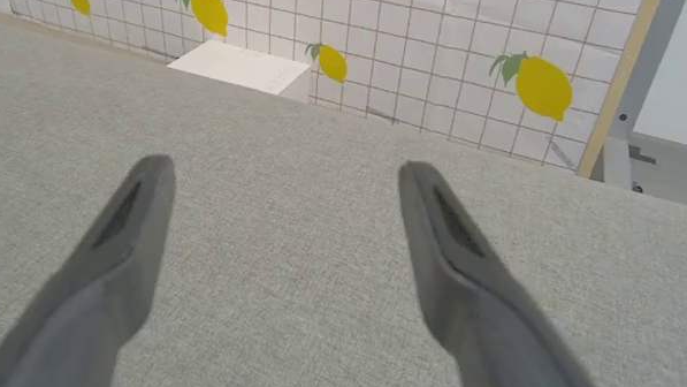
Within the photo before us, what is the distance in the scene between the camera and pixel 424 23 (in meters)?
0.839

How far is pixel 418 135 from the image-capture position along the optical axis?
0.417m

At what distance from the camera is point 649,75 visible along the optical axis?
35.99 inches

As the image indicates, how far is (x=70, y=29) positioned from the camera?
3.715ft

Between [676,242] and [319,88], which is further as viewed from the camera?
[319,88]

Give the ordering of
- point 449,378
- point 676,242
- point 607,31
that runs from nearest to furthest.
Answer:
point 449,378 → point 676,242 → point 607,31

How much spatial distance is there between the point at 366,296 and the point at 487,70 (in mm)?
635

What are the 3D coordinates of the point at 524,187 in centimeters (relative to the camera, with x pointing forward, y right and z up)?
(37.8, 11.2, 0.5)

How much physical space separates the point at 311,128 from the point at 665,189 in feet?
2.591

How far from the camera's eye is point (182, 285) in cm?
27.3

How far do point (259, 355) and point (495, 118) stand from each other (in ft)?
2.322

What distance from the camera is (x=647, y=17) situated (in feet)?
2.395

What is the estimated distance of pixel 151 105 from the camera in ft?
1.333

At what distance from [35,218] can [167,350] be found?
12.0 cm

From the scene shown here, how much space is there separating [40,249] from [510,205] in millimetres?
266

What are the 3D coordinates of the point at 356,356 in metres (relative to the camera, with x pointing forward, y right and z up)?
(0.257, 0.004, -0.069)

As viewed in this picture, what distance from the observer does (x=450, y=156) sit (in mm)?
399

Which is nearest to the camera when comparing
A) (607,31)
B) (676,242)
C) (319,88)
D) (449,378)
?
(449,378)

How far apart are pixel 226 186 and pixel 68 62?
0.746ft

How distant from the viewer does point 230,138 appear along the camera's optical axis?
0.380 metres

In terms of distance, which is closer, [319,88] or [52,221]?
[52,221]

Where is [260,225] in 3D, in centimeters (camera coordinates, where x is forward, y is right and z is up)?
(31.3, -4.6, -1.7)
